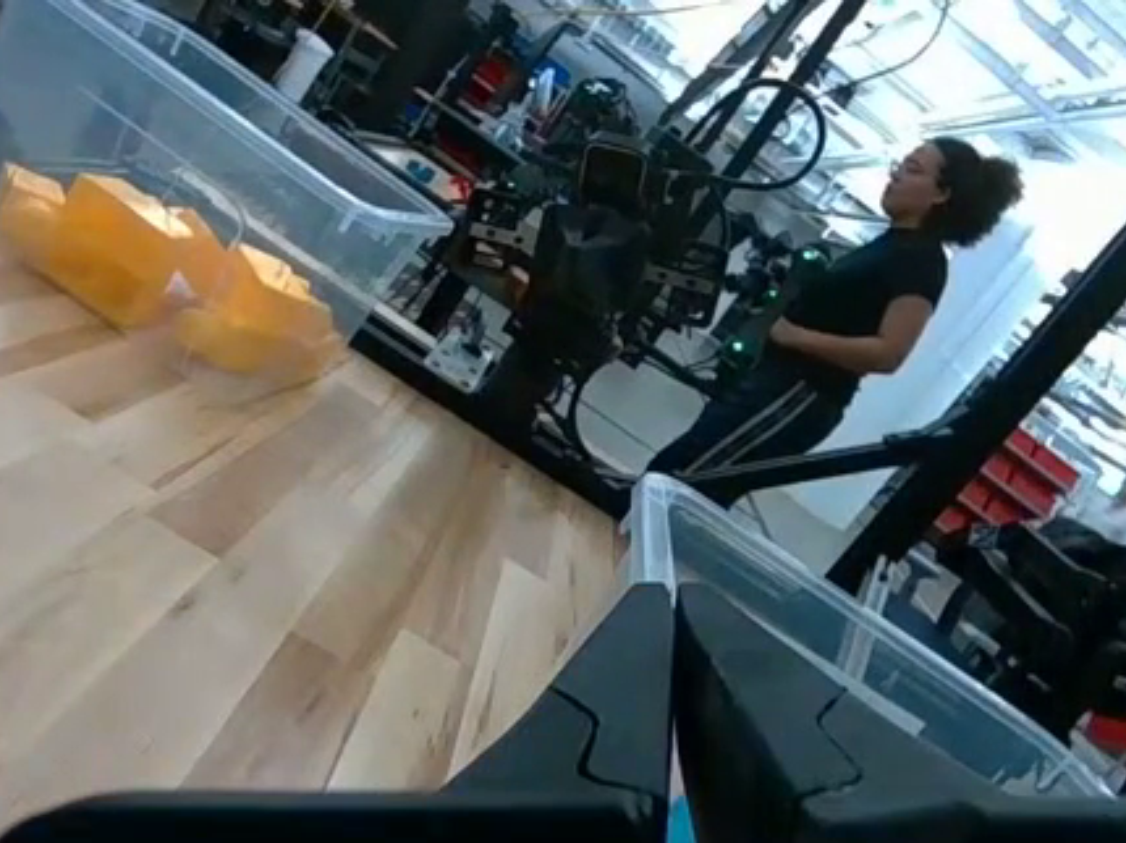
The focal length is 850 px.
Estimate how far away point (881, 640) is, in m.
0.353
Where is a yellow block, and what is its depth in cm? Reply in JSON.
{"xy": [119, 236], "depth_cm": 47.9}
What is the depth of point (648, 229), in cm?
59.8
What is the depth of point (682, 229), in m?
0.607
